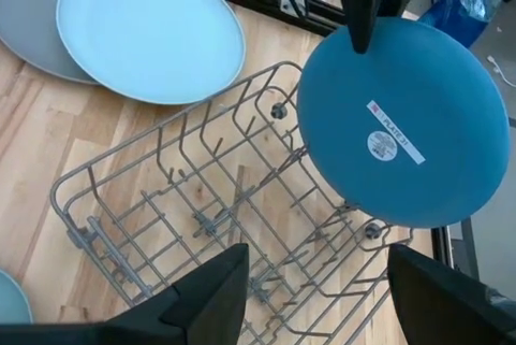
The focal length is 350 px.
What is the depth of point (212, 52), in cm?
55.7
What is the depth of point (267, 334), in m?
0.451
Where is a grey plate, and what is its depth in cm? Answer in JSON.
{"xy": [21, 19], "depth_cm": 47.9}
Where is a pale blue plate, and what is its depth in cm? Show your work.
Location: (158, 47)
Edge pixels: (69, 52), (244, 52)
Apparent size = 244 - 69 = 175 px
True size ≈ 24.9 cm
Depth = focal length * true size / apparent size = 350 * 24.9 / 175 = 49.8 cm
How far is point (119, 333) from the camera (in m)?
0.036
